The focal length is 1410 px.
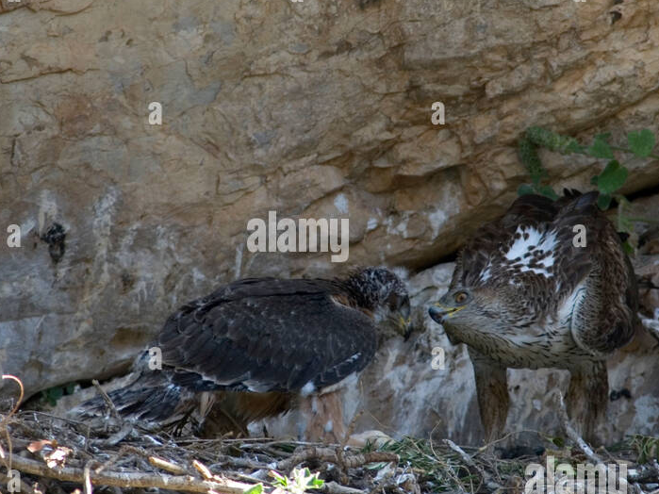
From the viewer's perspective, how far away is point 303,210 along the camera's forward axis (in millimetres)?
7642

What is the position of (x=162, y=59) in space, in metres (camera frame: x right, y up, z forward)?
(-0.84, 0.95, 7.12)

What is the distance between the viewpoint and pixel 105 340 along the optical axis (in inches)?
294

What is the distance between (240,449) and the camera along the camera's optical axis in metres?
6.04

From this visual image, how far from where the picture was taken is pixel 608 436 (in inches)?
289

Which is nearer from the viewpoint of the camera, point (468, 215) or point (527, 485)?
point (527, 485)

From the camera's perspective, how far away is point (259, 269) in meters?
7.70

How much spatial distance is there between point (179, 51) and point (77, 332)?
1.58m

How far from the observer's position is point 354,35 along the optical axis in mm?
7244

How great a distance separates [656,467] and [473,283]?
1651 millimetres

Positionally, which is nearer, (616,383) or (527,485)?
(527,485)

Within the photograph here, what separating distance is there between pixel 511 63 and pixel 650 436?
6.68 ft

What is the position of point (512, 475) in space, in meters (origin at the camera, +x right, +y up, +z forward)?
(0.75, -0.94, 5.79)

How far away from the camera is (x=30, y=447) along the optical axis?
4818 mm

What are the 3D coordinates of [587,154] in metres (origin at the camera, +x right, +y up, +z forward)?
(1.36, 0.49, 7.46)

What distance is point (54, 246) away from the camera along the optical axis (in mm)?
7257

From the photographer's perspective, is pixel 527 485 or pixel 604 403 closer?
pixel 527 485

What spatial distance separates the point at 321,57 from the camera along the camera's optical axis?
23.8 ft

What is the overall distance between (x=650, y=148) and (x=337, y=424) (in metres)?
2.12

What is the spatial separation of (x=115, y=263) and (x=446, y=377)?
198 centimetres

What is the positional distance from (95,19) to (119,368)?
74.0 inches
